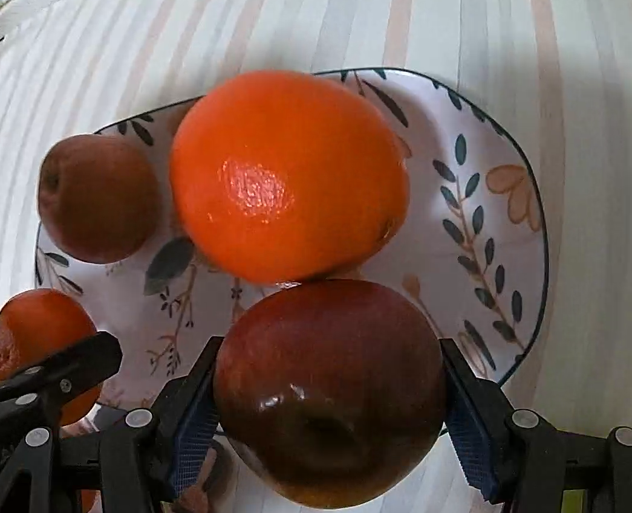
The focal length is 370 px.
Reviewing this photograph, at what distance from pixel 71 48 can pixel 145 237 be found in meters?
0.245

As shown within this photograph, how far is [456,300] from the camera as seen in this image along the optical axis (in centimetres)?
14.6

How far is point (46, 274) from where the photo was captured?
194mm

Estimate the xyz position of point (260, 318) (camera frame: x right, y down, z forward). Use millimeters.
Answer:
(-14, 16, 95)

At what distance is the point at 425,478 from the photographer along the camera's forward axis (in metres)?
0.151

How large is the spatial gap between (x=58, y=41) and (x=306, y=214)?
1.205ft

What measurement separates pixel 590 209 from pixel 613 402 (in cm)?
9.6

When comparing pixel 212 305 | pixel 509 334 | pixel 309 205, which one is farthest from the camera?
pixel 212 305

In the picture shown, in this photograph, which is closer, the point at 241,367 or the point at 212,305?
the point at 241,367

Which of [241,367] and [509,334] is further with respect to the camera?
[509,334]

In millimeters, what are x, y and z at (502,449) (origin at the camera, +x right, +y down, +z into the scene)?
(39, 41, 64)

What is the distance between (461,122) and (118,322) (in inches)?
8.07

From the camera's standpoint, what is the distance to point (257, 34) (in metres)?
0.196

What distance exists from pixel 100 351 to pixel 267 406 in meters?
0.099

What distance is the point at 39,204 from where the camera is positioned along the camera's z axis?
0.140 metres

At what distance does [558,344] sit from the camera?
0.463 ft

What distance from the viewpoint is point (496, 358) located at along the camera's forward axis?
12.7cm

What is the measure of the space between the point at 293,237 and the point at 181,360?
11.4cm

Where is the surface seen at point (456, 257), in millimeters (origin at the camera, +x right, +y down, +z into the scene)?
(59, 0, 149)

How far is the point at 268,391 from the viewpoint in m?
0.081

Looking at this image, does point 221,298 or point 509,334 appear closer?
point 509,334

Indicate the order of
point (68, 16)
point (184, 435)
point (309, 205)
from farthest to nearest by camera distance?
point (68, 16)
point (309, 205)
point (184, 435)

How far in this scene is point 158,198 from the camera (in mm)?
179
